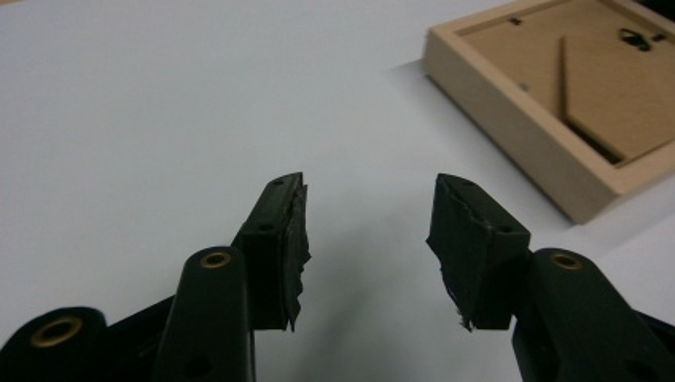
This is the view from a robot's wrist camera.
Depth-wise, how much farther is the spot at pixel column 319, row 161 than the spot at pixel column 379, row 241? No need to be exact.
approximately 25 mm
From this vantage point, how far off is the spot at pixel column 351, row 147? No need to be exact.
approximately 180 mm
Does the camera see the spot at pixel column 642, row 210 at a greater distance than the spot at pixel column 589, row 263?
yes
